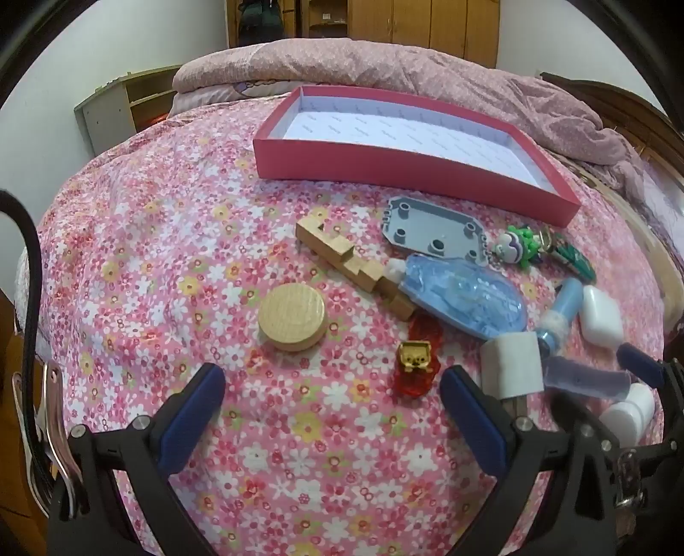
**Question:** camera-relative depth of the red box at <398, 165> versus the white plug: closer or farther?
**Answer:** farther

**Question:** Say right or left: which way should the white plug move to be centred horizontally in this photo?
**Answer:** left

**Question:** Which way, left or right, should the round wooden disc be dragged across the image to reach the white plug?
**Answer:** right

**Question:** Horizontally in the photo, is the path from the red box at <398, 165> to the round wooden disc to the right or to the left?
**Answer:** left

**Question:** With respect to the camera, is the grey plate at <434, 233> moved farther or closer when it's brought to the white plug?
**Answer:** closer

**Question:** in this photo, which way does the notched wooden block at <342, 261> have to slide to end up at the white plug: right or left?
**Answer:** right

